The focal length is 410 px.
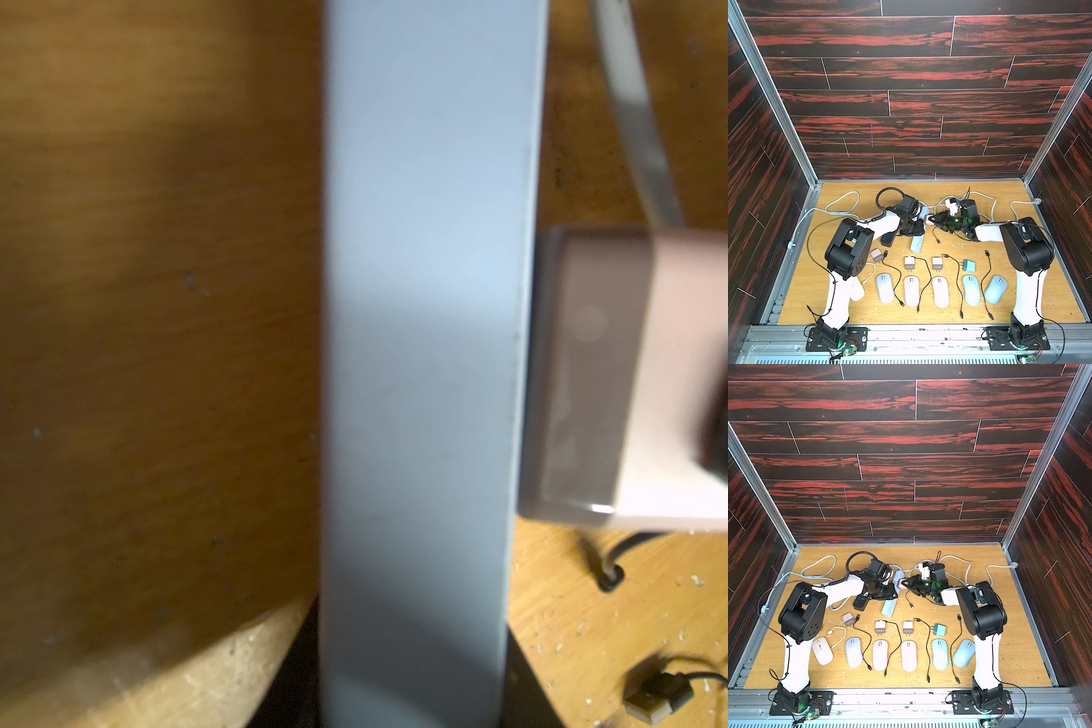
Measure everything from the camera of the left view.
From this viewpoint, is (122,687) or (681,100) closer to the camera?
(122,687)

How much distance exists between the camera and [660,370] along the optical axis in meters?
0.057

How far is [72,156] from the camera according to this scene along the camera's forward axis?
79 mm

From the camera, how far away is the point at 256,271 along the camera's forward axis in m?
0.092

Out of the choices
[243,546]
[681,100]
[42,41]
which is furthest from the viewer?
[681,100]

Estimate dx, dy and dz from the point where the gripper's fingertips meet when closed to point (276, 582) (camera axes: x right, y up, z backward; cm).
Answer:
(-2.8, 0.1, -0.6)

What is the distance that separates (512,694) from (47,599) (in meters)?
0.088

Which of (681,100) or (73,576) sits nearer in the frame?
(73,576)

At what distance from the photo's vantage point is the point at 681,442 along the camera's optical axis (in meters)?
0.057

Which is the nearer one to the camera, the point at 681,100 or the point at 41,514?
the point at 41,514

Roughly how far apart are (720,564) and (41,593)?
24.9 centimetres

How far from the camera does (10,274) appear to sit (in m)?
0.078

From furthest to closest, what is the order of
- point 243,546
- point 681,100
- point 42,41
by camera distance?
point 681,100
point 243,546
point 42,41

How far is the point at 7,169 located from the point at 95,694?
9.7 centimetres

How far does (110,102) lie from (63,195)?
0.72 inches

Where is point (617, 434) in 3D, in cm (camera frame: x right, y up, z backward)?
(3.8, -1.0, -5.8)

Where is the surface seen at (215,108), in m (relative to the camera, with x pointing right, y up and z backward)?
(-0.030, 0.049, -0.086)

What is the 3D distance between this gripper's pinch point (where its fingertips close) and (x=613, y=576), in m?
0.102

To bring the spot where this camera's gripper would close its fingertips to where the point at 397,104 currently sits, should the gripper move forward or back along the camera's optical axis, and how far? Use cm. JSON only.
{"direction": "back", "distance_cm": 4.5}

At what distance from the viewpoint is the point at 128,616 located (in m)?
0.089

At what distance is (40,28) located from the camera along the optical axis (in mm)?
76

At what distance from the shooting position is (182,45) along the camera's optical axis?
83 millimetres

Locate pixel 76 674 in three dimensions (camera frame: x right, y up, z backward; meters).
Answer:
(-0.058, -0.059, -0.087)

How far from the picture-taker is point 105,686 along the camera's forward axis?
0.292 feet

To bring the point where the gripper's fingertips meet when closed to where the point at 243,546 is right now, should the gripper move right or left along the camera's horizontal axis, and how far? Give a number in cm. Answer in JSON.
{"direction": "left", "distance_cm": 3.5}

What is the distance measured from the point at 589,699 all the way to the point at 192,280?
0.193 metres

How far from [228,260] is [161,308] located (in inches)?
0.65
